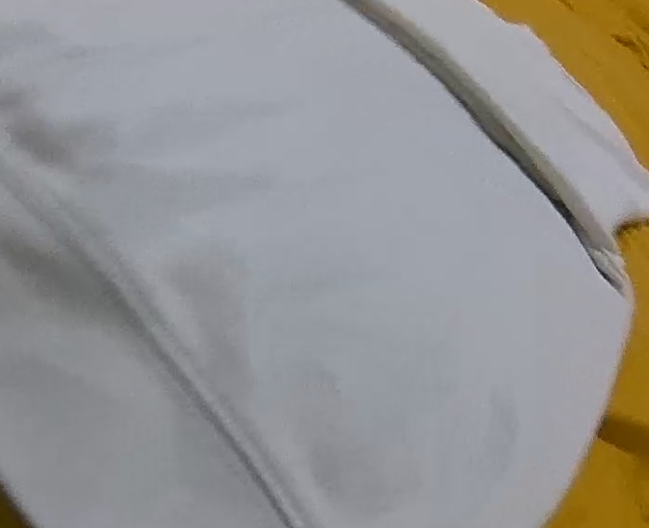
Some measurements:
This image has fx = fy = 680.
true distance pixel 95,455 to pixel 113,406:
11 millimeters
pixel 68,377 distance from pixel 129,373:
14 millimeters
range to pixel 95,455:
137 millimeters
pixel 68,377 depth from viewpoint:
142 millimeters
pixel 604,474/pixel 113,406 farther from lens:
pixel 604,474
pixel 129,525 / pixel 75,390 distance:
32 millimeters
